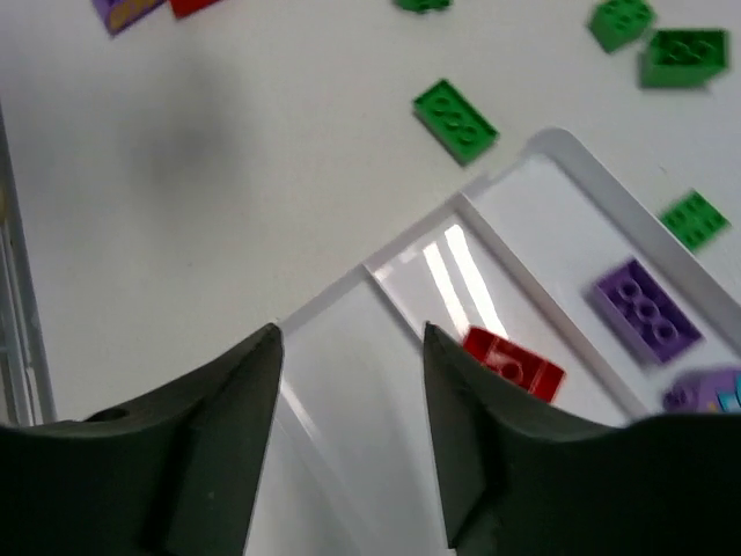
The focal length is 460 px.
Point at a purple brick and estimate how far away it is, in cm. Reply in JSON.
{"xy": [706, 390], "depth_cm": 25.5}
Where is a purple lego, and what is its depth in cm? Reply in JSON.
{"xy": [639, 309], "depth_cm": 28.6}
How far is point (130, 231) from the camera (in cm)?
37.0
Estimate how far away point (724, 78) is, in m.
0.324
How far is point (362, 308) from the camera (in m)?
0.324
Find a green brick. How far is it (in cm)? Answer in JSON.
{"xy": [444, 109], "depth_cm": 34.0}
